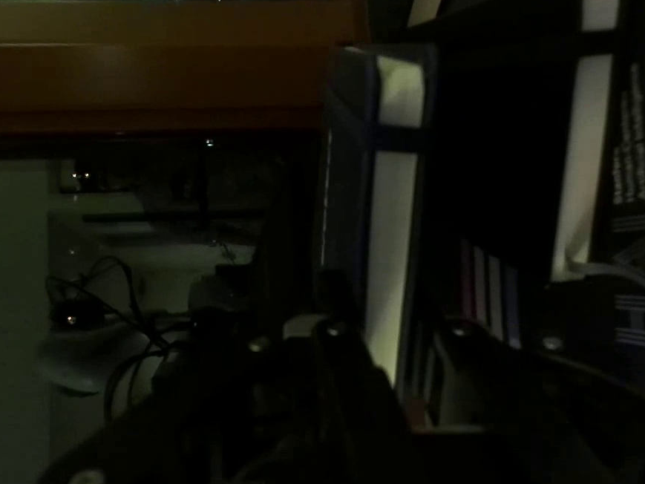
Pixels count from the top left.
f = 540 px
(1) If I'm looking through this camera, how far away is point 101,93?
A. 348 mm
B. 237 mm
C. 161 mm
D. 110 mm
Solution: A
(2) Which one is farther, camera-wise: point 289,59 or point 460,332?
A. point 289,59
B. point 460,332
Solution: A
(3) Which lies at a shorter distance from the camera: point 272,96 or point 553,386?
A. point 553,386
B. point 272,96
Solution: A
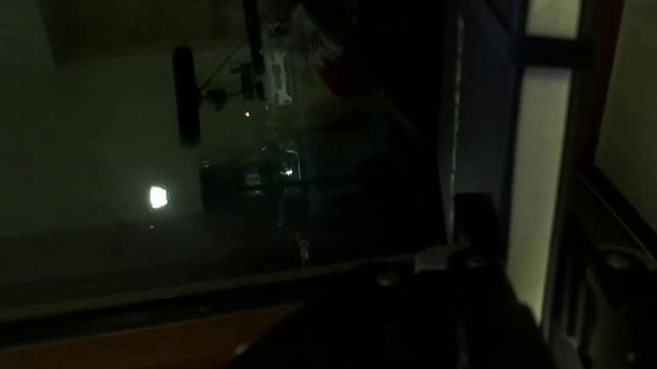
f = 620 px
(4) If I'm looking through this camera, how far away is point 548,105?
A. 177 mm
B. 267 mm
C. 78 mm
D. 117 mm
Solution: D
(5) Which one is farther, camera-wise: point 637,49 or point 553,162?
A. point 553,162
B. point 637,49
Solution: B
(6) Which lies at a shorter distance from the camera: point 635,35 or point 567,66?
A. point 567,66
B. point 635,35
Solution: A
